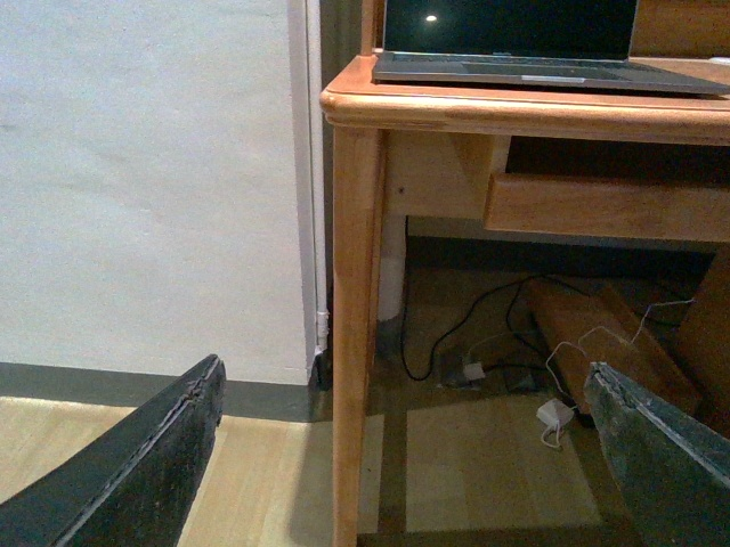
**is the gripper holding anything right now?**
no, the gripper is open and isn't holding anything.

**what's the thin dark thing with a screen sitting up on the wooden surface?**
it's an open laptop.

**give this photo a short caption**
laptop on a wooden desk with cables below

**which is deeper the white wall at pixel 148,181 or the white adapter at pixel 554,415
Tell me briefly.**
The white adapter lies farther out.

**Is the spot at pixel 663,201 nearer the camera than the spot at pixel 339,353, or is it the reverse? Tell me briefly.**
The spot at pixel 663,201 is in front.

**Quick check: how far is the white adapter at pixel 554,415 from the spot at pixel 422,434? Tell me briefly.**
It comes to 0.305 m.

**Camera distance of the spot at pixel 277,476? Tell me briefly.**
About 0.909 m.

